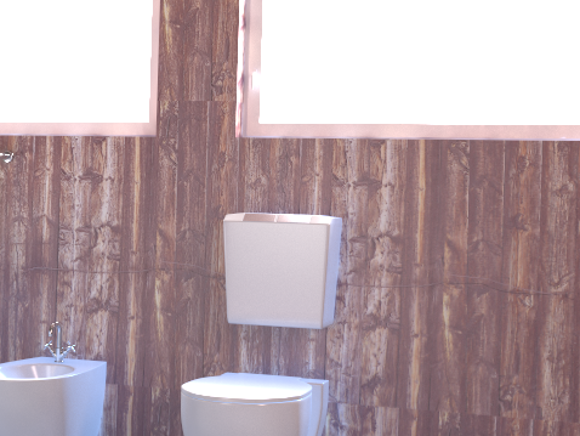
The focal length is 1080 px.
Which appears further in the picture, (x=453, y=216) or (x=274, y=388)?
(x=453, y=216)

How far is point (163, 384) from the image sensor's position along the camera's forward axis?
3735 millimetres

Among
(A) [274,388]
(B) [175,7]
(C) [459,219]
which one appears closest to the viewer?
(A) [274,388]

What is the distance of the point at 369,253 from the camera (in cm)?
354

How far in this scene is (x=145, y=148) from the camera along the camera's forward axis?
3757 mm

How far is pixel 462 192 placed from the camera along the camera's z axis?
346 cm

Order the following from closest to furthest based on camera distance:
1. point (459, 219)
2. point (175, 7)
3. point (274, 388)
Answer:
point (274, 388) < point (459, 219) < point (175, 7)

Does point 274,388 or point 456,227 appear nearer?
point 274,388

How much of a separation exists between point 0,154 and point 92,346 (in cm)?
76

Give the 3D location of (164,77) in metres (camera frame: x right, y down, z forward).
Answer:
(-0.44, -0.49, 3.74)

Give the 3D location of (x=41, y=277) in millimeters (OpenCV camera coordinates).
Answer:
(-897, 215, 3862)

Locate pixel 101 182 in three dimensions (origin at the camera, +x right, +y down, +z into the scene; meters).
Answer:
(-0.67, -0.12, 3.80)

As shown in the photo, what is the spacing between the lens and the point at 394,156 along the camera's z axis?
352 centimetres

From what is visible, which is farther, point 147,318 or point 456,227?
point 147,318

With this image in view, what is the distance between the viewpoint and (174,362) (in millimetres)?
3724

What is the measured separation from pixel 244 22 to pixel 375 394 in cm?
134

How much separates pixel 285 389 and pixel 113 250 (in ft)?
3.11

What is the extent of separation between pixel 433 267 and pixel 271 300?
0.54m

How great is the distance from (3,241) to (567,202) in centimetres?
199

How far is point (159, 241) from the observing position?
3.74 m

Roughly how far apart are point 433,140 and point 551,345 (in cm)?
75

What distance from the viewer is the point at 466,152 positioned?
11.3 feet

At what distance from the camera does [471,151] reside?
3453mm
